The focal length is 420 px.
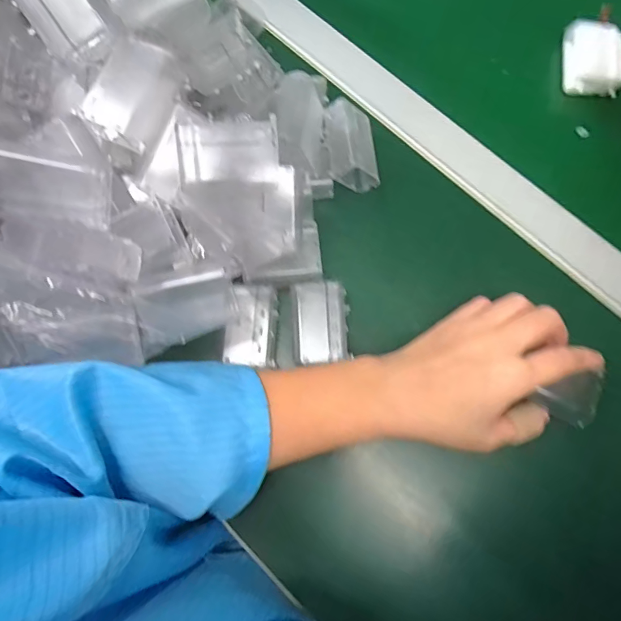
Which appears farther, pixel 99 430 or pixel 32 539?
pixel 99 430

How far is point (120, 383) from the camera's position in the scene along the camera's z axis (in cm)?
22.8

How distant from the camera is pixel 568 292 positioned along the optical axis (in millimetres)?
318

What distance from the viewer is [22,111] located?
9.42 inches

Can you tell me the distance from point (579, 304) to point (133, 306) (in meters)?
0.314

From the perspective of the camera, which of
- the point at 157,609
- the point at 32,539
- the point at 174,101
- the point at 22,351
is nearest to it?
the point at 32,539

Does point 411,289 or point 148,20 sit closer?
point 148,20

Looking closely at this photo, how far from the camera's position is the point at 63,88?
0.247 m

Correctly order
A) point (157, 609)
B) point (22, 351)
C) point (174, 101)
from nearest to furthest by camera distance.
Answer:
1. point (157, 609)
2. point (22, 351)
3. point (174, 101)

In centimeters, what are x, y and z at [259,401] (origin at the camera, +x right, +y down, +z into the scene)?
(-3.0, 5.4, 24.9)

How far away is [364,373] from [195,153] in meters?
0.165

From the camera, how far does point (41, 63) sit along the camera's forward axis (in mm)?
235

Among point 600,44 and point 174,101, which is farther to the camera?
point 600,44

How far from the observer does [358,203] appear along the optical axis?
0.331 meters

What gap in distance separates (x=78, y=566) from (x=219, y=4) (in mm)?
409

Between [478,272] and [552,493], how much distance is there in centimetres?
18.5

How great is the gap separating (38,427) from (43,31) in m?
0.208

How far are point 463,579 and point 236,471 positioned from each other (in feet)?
0.749

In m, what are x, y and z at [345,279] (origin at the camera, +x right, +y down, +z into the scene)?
(0.027, -0.024, 0.328)

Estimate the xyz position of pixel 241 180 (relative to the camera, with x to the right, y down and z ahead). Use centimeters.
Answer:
(-4.3, -8.0, 26.1)

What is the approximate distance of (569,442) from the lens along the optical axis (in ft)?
1.104

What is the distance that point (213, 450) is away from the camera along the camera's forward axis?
0.232 meters

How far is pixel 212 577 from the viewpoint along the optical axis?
0.244 metres
